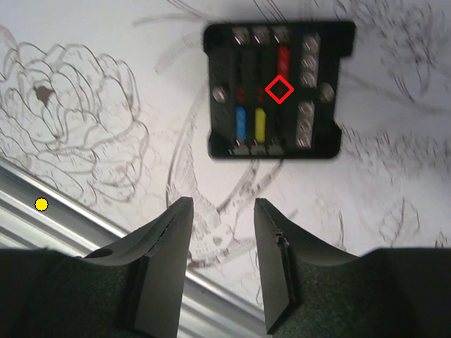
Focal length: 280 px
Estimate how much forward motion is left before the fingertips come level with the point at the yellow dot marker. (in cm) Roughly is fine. 6 centimeters
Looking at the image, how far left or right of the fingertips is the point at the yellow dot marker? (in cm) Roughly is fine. Left: 17 centimeters
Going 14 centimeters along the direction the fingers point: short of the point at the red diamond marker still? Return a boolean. False
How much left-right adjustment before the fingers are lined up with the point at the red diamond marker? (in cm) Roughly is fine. Right: 4 centimeters
